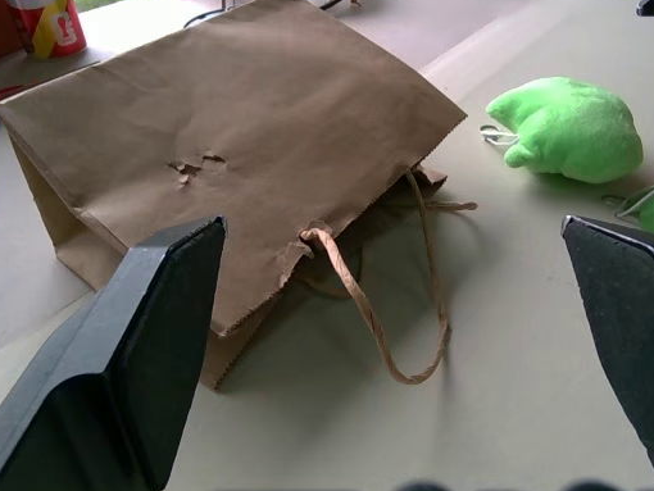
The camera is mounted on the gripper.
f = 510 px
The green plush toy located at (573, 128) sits three hundred seventeen millimetres from the camera.
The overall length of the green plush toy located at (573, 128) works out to one hundred three millimetres.
